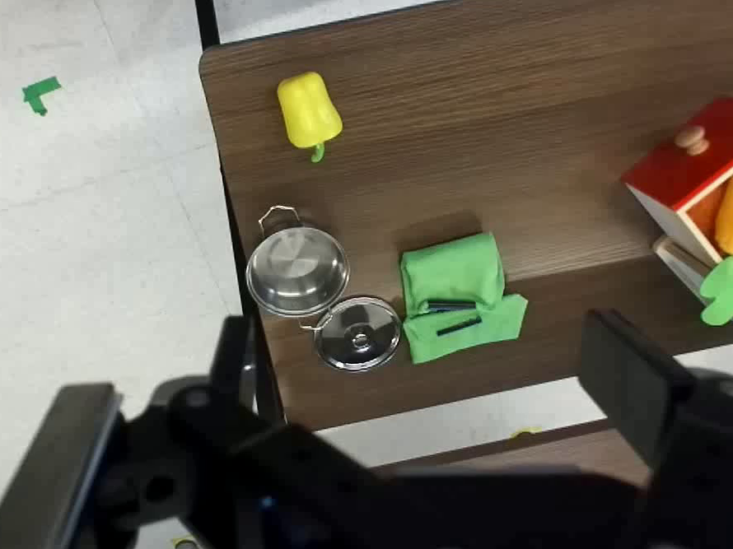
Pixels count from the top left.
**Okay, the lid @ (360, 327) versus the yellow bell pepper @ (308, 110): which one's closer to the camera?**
the yellow bell pepper

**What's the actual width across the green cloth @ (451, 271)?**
107 mm

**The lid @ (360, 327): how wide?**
97 mm

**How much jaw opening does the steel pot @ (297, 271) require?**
100 mm

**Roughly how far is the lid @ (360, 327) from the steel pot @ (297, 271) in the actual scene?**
102 mm

